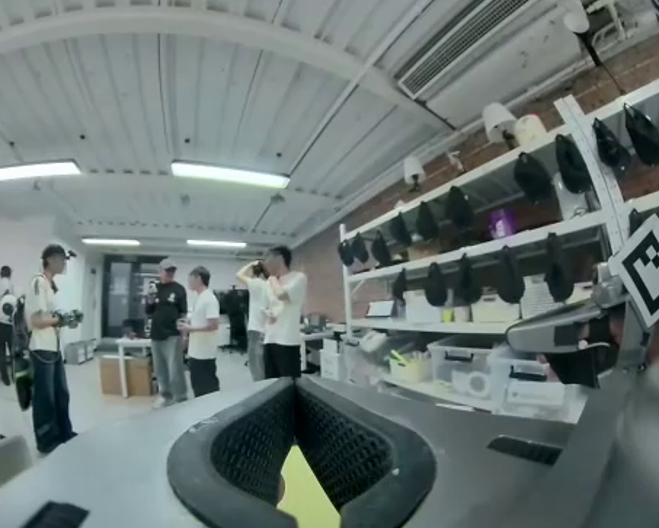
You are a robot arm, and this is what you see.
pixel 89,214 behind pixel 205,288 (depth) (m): 0.5
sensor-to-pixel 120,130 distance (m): 1.3
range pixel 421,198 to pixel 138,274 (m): 5.4
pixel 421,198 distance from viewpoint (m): 1.4
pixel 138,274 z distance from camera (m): 3.8
